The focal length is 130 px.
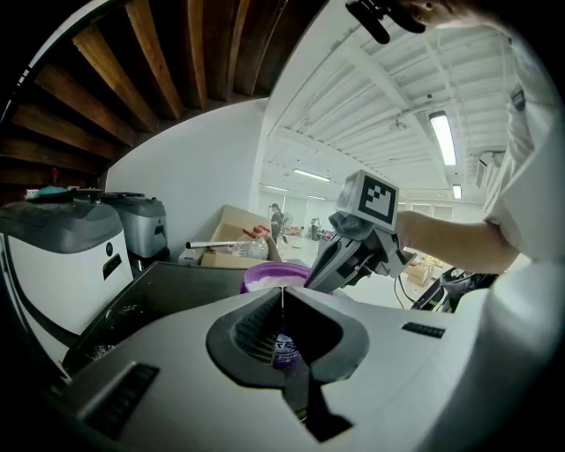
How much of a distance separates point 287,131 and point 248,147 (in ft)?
3.74

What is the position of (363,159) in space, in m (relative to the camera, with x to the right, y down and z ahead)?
(1.903, -1.452, 2.646)

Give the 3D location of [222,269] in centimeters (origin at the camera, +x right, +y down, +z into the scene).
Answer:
(-25.5, 20.7, 52.8)

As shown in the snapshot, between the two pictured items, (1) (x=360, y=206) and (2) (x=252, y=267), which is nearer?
(1) (x=360, y=206)

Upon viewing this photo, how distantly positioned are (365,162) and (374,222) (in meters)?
3.57

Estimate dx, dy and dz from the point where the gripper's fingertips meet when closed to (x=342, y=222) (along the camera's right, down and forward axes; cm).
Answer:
(8.5, -5.2, 8.1)

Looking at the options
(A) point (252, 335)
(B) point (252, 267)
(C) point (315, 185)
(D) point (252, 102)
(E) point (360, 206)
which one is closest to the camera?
(A) point (252, 335)

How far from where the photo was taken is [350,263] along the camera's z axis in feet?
0.53

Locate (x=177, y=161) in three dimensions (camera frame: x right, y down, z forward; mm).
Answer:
(-1048, -611, 1070)

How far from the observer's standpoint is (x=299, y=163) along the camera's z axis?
11.732ft

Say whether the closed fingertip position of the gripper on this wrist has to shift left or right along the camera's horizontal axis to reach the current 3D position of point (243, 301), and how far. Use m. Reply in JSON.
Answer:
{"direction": "left", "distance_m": 0.034}

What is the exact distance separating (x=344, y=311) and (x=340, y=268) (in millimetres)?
104

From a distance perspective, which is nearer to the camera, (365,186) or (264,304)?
(264,304)

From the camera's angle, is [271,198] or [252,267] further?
[271,198]

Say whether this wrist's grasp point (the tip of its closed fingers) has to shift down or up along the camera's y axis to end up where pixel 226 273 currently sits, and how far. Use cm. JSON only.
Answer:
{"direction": "down", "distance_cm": 16.1}

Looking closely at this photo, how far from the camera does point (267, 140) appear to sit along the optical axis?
7.503ft

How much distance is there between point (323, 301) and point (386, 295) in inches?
108.69

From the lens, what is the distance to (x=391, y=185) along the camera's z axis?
0.484 feet

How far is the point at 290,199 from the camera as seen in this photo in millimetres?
5547

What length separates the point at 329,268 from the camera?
0.17 meters

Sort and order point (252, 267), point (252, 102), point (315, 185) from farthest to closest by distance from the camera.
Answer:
point (315, 185), point (252, 102), point (252, 267)

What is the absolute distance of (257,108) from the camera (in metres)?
1.32

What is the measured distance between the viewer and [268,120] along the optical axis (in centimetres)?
159.5

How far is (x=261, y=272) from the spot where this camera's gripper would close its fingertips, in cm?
19.6

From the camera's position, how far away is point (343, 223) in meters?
0.19

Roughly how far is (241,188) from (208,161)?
45.5cm

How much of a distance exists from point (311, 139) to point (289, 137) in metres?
0.47
